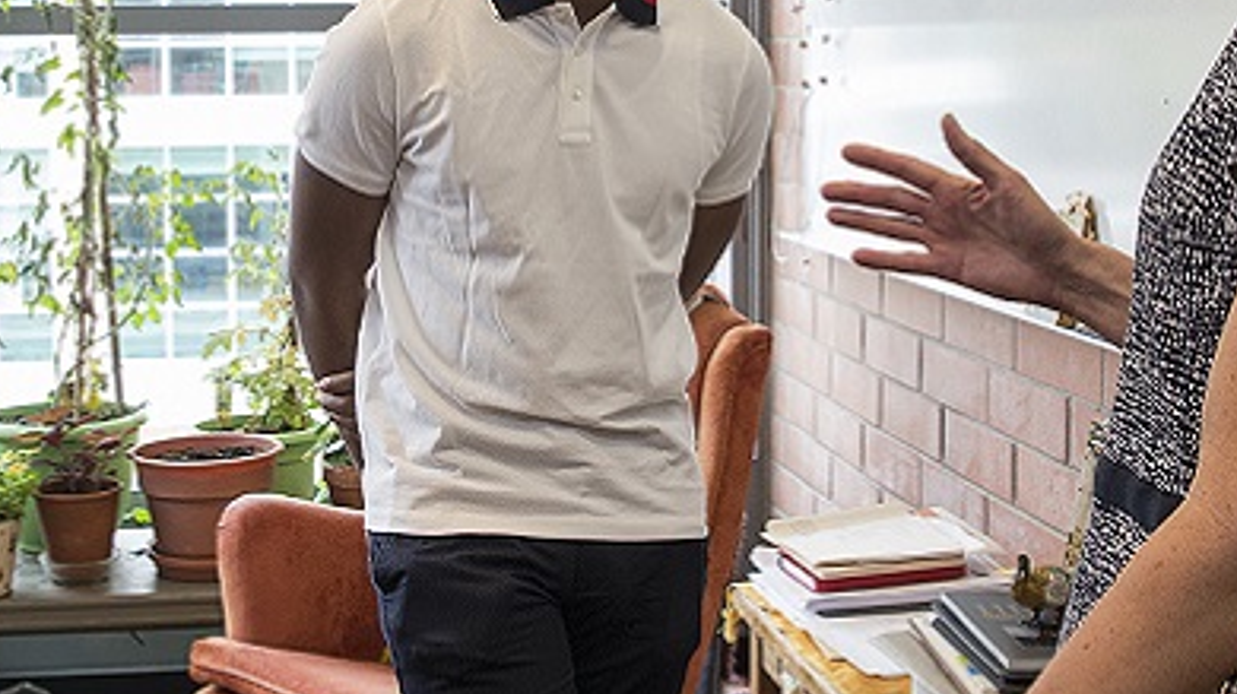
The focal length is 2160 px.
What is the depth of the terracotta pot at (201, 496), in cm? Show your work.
Opposite edges: (206, 431), (206, 582)
Actual size ≈ 27.9 cm
Size in pixels = 582 - 431 = 151 px
Distance from the camera = focal length · actual size / size in pixels = 2160 · 27.9 / 151 = 399.1 cm
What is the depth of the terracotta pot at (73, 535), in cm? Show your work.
Opposite edges: (77, 492), (77, 583)
Actual size ≈ 16.8 cm
Size in pixels = 583 - 492 = 91 px
Distance from the camera = focal length · actual size / size in pixels = 2160 · 16.8 / 91 = 398.8 cm
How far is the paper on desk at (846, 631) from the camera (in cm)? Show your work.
Opposite edges: (748, 580), (909, 627)
Actual size ≈ 21.4 cm
Size in pixels = √((909 - 748)² + (627 - 580)²) = 168 px
Distance from the camera = focal length · actual size / size in pixels = 2160 · 21.4 / 168 = 275.1 cm
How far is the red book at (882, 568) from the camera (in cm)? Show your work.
Opposite edges: (779, 568), (970, 571)
Actual size ≈ 25.3 cm
Size in pixels = √((970 - 779)² + (571 - 568)²) = 191 px
Distance from the camera = focal length · actual size / size in pixels = 2160 · 25.3 / 191 = 286.1 cm
